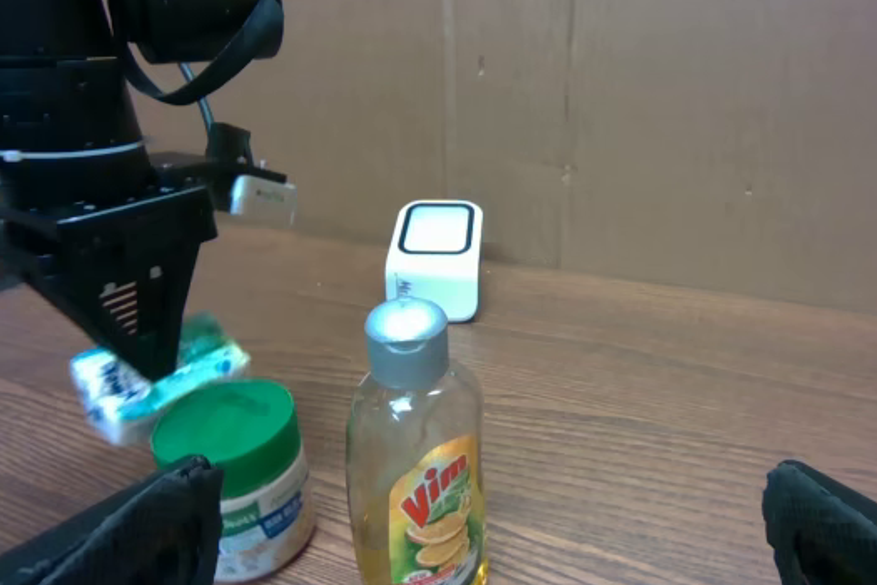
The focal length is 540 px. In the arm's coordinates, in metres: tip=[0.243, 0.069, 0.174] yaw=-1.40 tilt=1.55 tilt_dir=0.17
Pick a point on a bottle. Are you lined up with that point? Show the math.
Bottle: pixel (416, 488)
Where the gripper would land if it went straight down: below the picture
Offset right in the picture ≈ -0.035 m
Offset up in the picture ≈ 0.091 m
Picture right, in the arm's axes = (cos(yaw), sin(yaw)) = (cos(-1.40), sin(-1.40)) = (0.170, -0.985)
Picture up, in the arm's axes = (-sin(yaw), cos(yaw)) = (0.985, 0.170)
Move = offset right × picture right + offset up × picture up = -0.035 × (0.170, -0.985) + 0.091 × (0.985, 0.170) = (0.084, 0.050) m
Target = tip + move = (0.243, 0.069) + (0.084, 0.050) = (0.327, 0.119) m
Distance to move = √(0.084² + 0.050²) = 0.098 m
Lined up (within 0.02 m)? 0.098 ≥ 0.02, so no
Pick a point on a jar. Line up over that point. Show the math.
Jar: pixel (231, 423)
Where the gripper would land if it went straight down: below the picture
Offset right in the picture ≈ -0.135 m
Offset up in the picture ≈ 0.139 m
Picture right, in the arm's axes = (cos(yaw), sin(yaw)) = (cos(-1.40), sin(-1.40)) = (0.170, -0.985)
Picture up, in the arm's axes = (-sin(yaw), cos(yaw)) = (0.985, 0.170)
Move = offset right × picture right + offset up × picture up = -0.135 × (0.170, -0.985) + 0.139 × (0.985, 0.170) = (0.114, 0.157) m
Target = tip + move = (0.243, 0.069) + (0.114, 0.157) = (0.357, 0.226) m
Distance to move = √(0.114² + 0.157²) = 0.194 m
Lined up before moving (within 0.02 m)? 0.194 ≥ 0.02, so no
